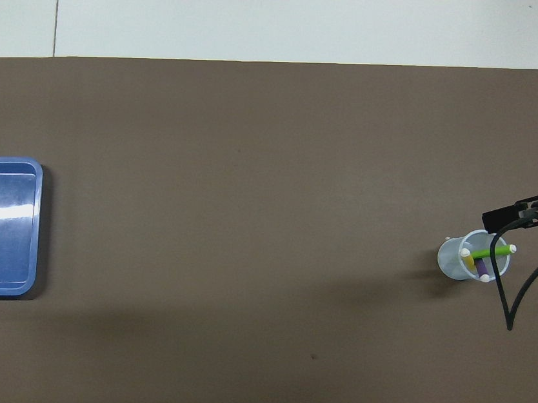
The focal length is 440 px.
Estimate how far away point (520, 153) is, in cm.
91.8
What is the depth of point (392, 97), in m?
0.931
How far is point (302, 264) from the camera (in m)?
0.876
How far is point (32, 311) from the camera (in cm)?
85.0
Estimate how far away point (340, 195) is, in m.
0.896
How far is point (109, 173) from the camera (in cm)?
89.6
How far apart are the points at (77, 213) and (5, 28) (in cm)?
43.6
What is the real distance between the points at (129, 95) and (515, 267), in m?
0.854
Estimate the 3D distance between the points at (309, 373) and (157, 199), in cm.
45.3
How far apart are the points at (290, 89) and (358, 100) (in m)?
0.145
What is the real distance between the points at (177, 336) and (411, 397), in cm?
46.3
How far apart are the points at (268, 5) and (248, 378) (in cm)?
78.5
